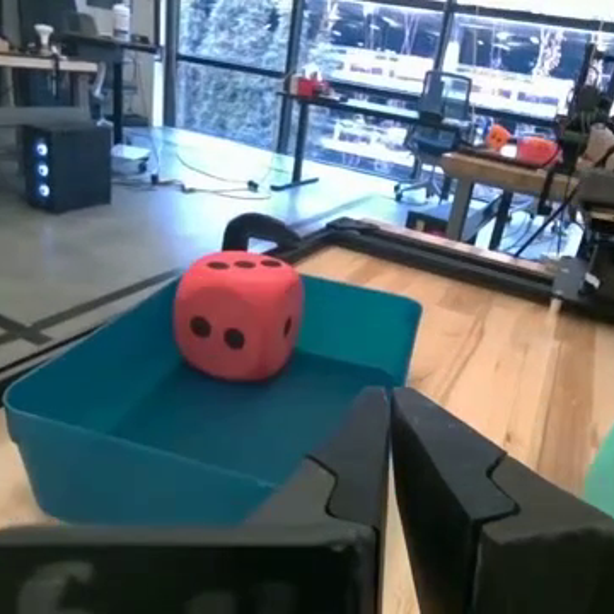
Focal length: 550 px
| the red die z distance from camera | 39 cm |
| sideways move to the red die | left: 8 cm |
